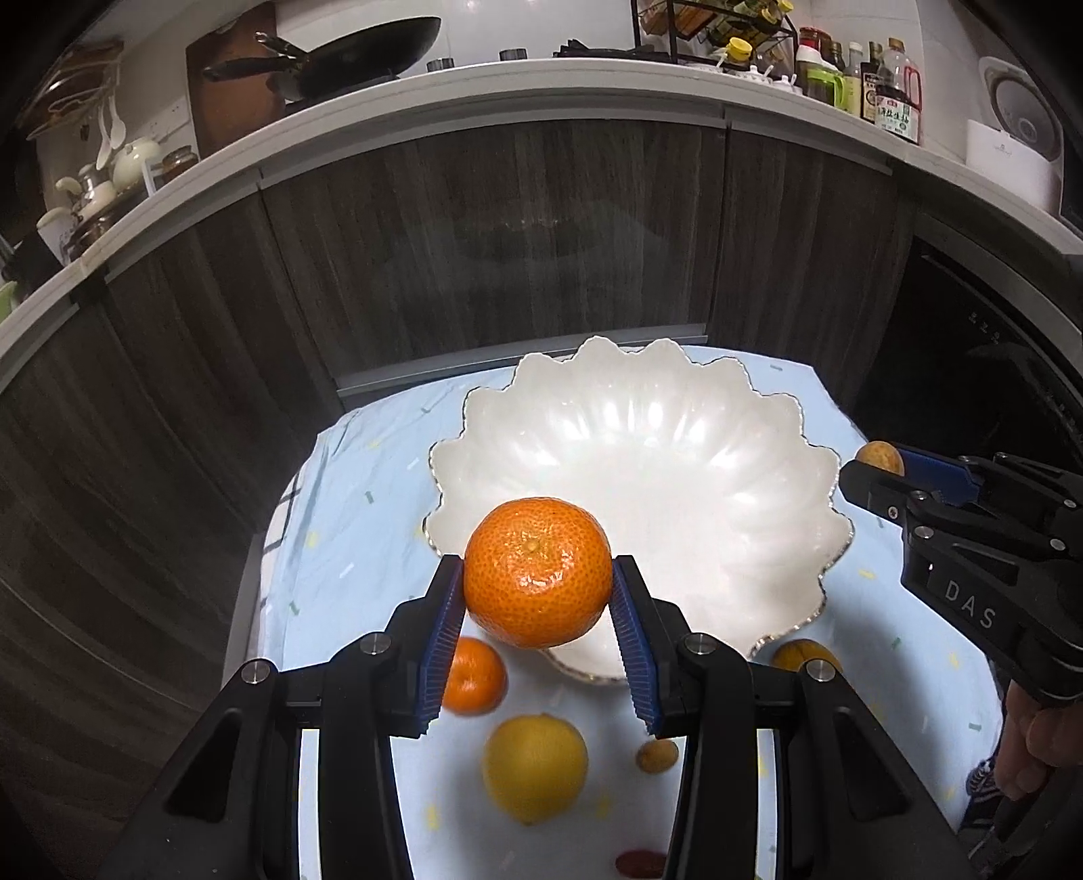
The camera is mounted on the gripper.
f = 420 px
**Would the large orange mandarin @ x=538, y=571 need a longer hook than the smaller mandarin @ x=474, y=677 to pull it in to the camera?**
no

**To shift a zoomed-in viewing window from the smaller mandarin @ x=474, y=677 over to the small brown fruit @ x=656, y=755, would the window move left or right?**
right

